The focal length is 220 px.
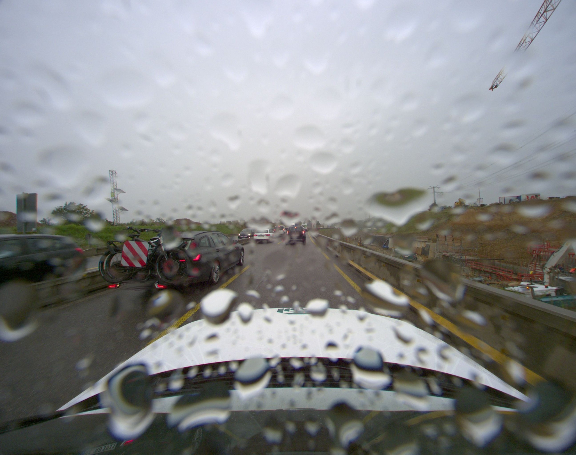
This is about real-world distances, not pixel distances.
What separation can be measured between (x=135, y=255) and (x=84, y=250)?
739mm

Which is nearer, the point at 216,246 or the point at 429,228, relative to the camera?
the point at 216,246

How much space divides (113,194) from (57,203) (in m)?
44.2

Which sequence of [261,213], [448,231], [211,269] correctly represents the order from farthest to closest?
[448,231] → [261,213] → [211,269]

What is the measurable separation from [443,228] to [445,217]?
12.1 meters

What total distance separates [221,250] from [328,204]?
5915 cm

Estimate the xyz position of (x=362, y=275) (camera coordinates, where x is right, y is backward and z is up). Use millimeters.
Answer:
(2134, -6536, -1476)

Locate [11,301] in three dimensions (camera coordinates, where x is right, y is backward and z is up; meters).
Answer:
(-5.04, -3.87, -1.33)

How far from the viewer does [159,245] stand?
421cm

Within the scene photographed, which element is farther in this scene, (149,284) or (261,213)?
(261,213)

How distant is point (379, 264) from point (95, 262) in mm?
5897

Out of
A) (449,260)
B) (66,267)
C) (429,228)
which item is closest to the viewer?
(66,267)

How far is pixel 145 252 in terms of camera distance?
4061 mm

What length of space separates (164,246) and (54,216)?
1661 mm

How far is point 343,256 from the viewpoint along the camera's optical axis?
9.77 meters

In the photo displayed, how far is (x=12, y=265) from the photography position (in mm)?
3307

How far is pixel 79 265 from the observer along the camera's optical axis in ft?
12.1

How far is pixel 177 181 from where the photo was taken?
430cm

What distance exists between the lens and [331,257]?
1071 cm

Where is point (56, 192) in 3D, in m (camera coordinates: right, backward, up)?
(-3.94, -3.60, 0.56)

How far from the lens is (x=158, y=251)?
4186 millimetres

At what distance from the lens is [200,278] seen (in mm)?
4759
